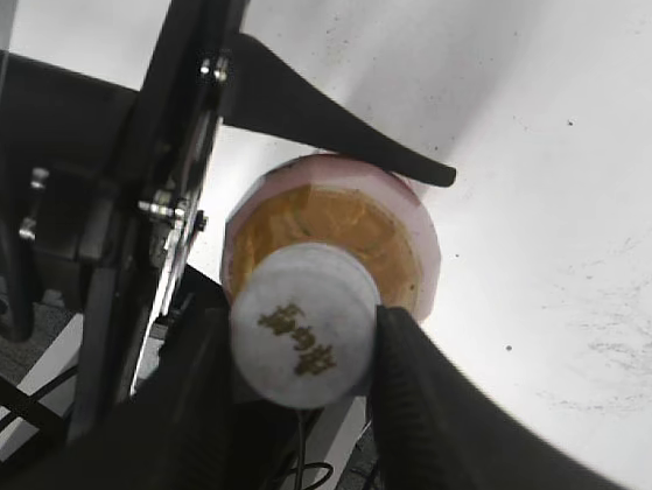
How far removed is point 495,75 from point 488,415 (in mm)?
251

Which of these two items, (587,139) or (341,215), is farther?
(587,139)

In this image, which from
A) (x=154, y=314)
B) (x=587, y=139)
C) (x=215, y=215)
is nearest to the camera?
(x=154, y=314)

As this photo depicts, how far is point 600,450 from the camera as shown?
0.34 meters

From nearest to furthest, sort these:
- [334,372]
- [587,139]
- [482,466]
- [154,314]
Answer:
1. [482,466]
2. [334,372]
3. [154,314]
4. [587,139]

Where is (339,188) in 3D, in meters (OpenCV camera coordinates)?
(0.004, -0.015, 0.150)

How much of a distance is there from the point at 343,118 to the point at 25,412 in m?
0.43

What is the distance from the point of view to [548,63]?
291 millimetres

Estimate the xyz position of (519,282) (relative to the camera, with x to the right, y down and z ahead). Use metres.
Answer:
(0.106, 0.021, 0.320)

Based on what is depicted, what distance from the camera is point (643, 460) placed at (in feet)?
1.10

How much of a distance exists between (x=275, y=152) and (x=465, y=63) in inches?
4.37

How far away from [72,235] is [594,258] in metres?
0.27

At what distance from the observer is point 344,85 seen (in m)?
0.31

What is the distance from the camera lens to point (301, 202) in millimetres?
146

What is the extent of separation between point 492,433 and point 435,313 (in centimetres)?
25.8

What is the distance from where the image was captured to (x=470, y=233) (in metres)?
0.32

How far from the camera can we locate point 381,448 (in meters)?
0.11

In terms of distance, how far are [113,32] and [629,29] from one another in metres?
0.27

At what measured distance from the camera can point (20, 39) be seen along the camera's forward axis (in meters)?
0.32

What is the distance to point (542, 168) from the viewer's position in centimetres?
30.4

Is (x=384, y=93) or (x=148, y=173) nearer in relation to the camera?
(x=148, y=173)

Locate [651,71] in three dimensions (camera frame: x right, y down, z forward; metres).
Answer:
(0.160, -0.085, 0.286)

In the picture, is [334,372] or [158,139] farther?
[158,139]
